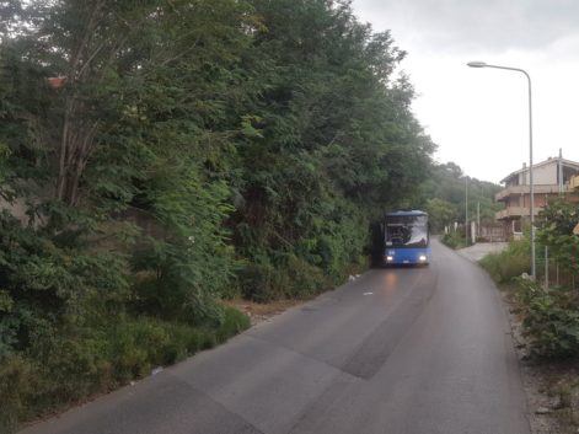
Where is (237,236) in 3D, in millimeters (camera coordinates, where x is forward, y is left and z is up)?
(19235, 1580, -605)

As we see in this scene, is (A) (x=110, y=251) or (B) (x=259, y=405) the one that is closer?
(B) (x=259, y=405)

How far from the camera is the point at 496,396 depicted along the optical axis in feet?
26.4

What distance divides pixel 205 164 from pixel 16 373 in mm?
9294

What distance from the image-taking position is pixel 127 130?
953 centimetres

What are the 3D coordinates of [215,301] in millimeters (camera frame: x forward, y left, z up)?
(12742, 1494, -1726)

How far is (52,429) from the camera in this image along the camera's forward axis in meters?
7.06

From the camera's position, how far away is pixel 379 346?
459 inches

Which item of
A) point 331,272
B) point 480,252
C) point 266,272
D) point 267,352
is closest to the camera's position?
point 267,352

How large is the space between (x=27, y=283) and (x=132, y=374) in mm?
2266

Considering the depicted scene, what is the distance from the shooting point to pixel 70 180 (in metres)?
9.66

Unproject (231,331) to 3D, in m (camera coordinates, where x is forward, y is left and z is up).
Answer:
(12.86, 1.18, -2.35)

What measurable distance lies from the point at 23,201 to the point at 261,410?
14.1 feet

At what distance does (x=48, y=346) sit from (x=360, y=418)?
405 cm

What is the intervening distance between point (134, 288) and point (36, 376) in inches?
168

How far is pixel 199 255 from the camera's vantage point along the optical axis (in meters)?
12.2

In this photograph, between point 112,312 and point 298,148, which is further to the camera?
point 298,148

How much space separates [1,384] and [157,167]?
4919mm

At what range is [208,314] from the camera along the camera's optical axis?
12.2 meters

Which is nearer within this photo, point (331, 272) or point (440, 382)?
point (440, 382)

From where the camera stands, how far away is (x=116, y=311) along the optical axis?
10531 mm

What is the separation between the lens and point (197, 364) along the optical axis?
10.3 metres

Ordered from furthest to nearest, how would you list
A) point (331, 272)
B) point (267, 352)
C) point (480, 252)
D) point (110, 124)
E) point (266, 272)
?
1. point (480, 252)
2. point (331, 272)
3. point (266, 272)
4. point (267, 352)
5. point (110, 124)
